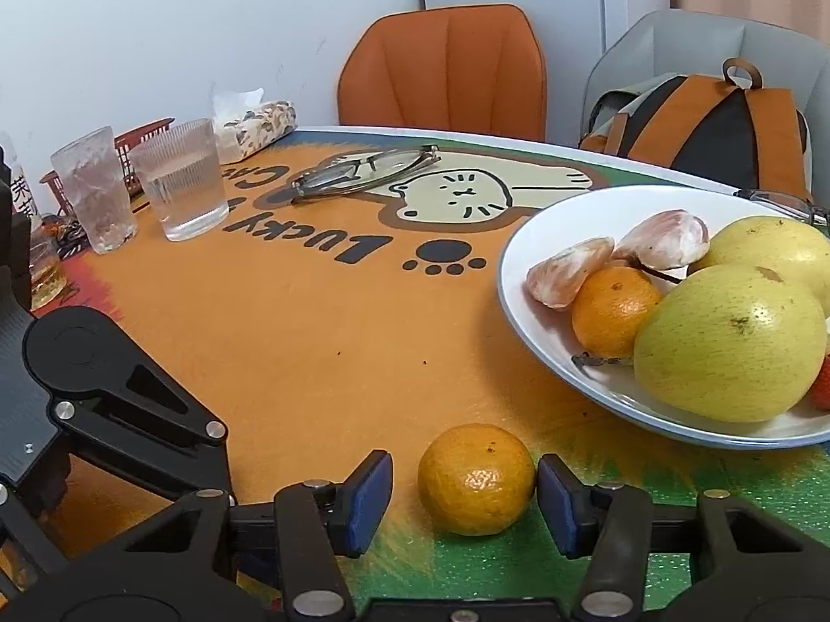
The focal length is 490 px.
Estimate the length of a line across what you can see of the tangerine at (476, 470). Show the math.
Physical span: about 3.8 cm
Edge pixels: (476, 422), (476, 536)
Span in pixels = 536 - 422 = 114 px
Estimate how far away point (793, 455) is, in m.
0.170
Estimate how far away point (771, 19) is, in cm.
91.3
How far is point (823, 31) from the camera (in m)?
0.834
